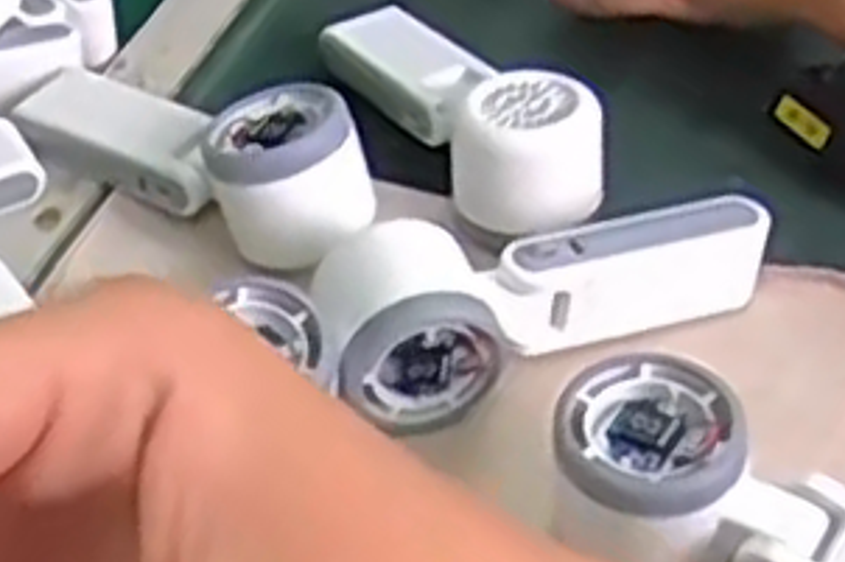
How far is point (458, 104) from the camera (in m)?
0.635
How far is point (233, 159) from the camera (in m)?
0.620
